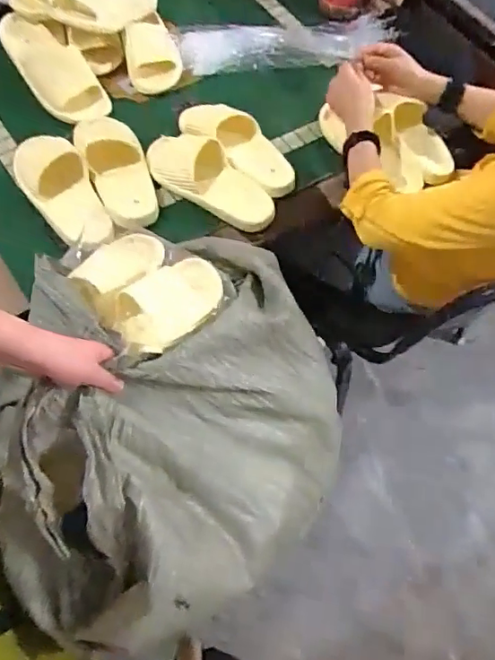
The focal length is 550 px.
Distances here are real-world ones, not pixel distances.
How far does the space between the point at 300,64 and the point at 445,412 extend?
99.0 cm

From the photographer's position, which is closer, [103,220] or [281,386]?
[281,386]

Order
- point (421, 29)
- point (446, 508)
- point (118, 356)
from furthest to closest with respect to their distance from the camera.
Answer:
point (446, 508), point (421, 29), point (118, 356)

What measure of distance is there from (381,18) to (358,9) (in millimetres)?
71

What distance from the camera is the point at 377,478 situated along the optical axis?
152.2cm

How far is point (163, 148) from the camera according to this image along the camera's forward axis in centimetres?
97.2

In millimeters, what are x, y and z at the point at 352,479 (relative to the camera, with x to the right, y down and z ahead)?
(292, 415, 1519)

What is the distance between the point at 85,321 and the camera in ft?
2.282

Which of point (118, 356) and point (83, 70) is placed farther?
point (83, 70)

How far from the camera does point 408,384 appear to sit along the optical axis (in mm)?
1595

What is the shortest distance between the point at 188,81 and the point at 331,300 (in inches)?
20.57

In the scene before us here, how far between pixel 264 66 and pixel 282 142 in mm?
192

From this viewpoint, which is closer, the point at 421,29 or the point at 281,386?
the point at 281,386

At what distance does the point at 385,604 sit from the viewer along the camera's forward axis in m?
1.301

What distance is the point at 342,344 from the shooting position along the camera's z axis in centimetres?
121.6

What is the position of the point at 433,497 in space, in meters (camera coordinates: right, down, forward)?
(0.507, 0.457, 1.495)

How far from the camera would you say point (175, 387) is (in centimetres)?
68.4

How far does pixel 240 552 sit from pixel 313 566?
0.758 meters

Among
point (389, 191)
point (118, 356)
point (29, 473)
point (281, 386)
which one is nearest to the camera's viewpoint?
point (29, 473)

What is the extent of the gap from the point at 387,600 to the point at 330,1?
1.378 metres

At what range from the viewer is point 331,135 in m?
1.045

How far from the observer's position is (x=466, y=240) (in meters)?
0.779

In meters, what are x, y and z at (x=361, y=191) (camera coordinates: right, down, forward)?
(0.180, -0.218, 0.874)
